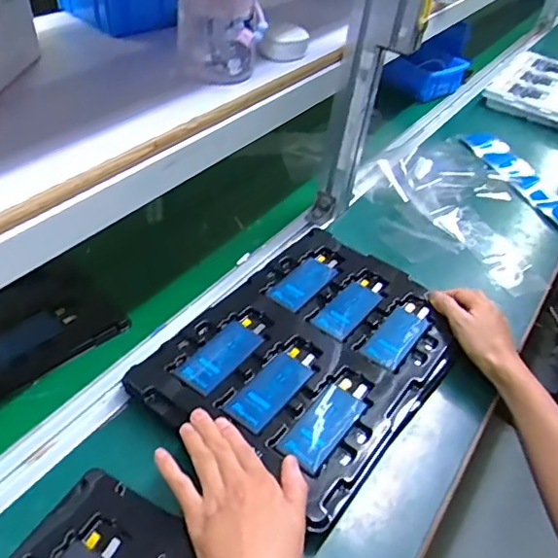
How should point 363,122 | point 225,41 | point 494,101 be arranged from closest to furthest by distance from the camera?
point 225,41, point 363,122, point 494,101

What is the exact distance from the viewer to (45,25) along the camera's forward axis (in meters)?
0.641

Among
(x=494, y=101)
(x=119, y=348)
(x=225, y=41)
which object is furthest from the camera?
(x=494, y=101)

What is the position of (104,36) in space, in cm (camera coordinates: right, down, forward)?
(-19.6, -27.2, 63.2)

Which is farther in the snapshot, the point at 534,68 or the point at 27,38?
the point at 534,68

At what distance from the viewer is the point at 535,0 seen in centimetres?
139.4

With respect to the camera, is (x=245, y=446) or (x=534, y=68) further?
(x=534, y=68)

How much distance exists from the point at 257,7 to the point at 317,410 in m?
0.381

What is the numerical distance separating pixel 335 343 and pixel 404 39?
0.341 meters

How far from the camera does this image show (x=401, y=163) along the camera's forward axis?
2.687 feet

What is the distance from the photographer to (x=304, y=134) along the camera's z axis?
36.03 inches

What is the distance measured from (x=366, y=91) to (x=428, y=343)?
316mm

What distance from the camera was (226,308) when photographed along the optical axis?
614 millimetres

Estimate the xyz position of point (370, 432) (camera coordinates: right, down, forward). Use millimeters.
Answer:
(85, 142, 522)

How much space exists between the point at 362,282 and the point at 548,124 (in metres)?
0.657

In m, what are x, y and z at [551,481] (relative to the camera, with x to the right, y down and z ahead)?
(0.242, 0.180, 0.500)

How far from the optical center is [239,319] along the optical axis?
608 millimetres

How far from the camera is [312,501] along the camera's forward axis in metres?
0.459

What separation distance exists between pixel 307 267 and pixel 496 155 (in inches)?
19.27

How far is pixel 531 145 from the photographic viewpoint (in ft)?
4.008

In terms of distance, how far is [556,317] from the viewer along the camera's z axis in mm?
1607

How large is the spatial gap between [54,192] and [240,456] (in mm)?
254

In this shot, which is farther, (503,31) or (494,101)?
(503,31)
